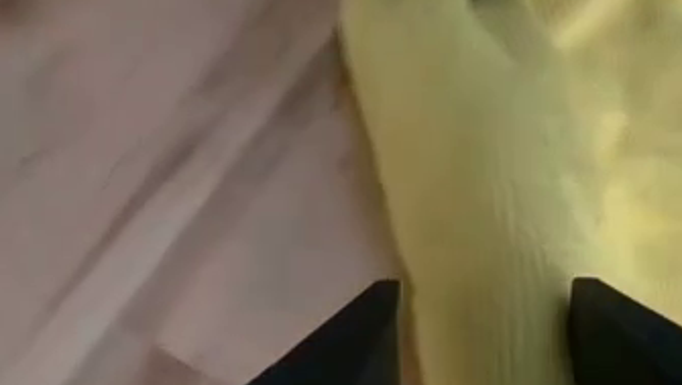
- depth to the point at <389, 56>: 15 cm
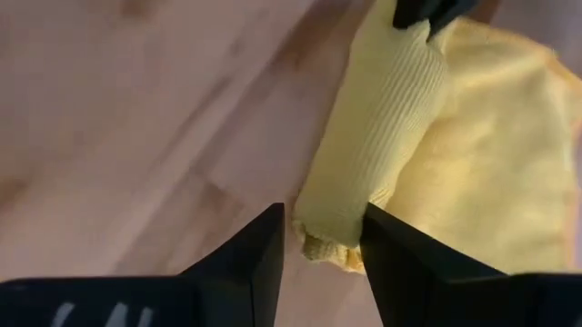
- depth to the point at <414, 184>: 14 cm
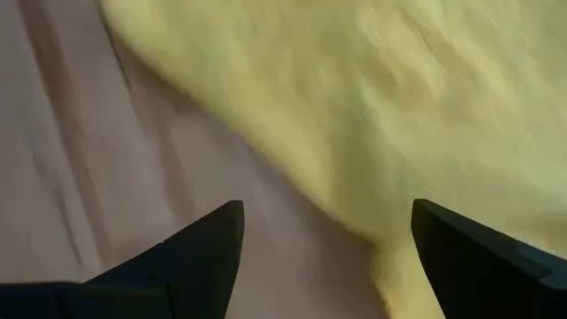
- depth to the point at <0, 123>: 19 cm
